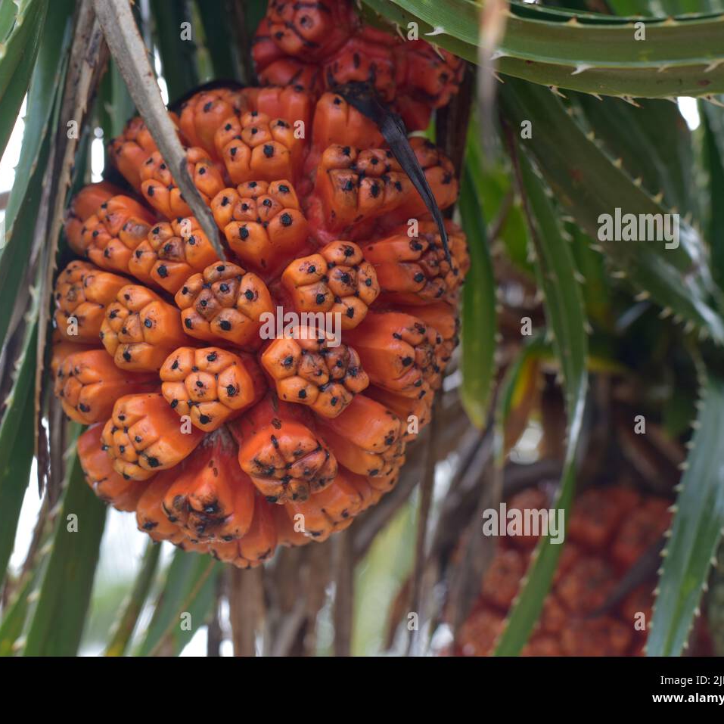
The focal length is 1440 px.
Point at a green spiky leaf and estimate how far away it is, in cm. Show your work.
Location: (574, 389)
Opposite edges: (515, 654), (530, 166)
Size in pixels = √((530 − 515)² + (654 − 166)²) = 488 px
True size ≈ 26.8 cm
Depth = focal length × true size ÷ size in pixels = 1440 × 26.8 ÷ 488 = 79.1 cm
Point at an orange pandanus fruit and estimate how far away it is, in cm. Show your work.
Location: (576, 577)
Opposite edges: (464, 654), (668, 511)
Size in pixels = √((668 − 464)² + (654 − 511)²) = 249 px
True size ≈ 15.7 cm
Depth = focal length × true size ÷ size in pixels = 1440 × 15.7 ÷ 249 = 90.8 cm
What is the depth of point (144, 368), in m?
0.655
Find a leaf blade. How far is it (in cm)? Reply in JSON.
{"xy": [699, 514], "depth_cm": 78.8}
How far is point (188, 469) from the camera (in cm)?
66.0
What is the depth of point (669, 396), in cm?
91.4
